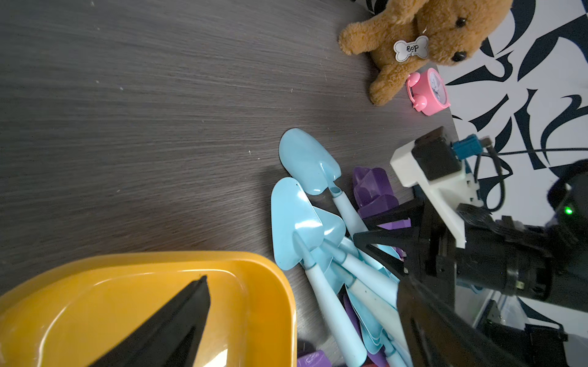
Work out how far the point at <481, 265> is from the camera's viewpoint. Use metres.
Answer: Around 0.17 metres.
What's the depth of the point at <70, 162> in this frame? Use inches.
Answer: Around 6 inches.
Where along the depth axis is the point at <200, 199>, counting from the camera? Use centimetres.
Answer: Around 19 centimetres.
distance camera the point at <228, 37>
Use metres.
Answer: Around 0.25 metres.
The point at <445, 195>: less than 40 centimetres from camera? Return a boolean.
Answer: True
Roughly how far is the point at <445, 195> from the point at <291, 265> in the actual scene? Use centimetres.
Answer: Around 16 centimetres.
